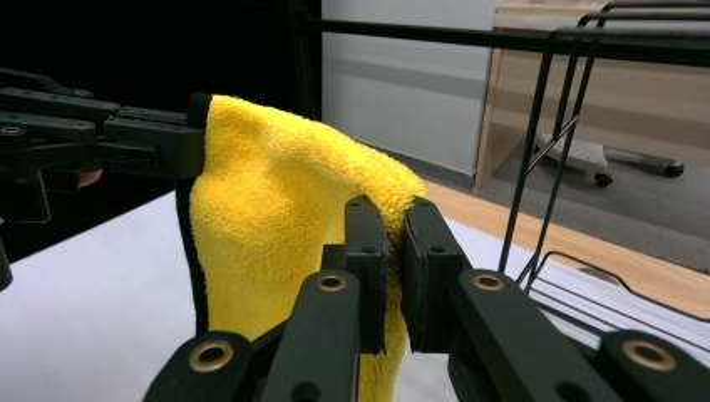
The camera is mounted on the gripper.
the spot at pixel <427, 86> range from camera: 1472 mm
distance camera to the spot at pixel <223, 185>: 171 mm
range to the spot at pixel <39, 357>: 333 mm
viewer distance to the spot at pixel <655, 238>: 1311 mm
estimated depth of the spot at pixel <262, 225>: 163 mm
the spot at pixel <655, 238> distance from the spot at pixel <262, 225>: 1623 mm
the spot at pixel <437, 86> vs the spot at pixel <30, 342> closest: The spot at pixel <30, 342>
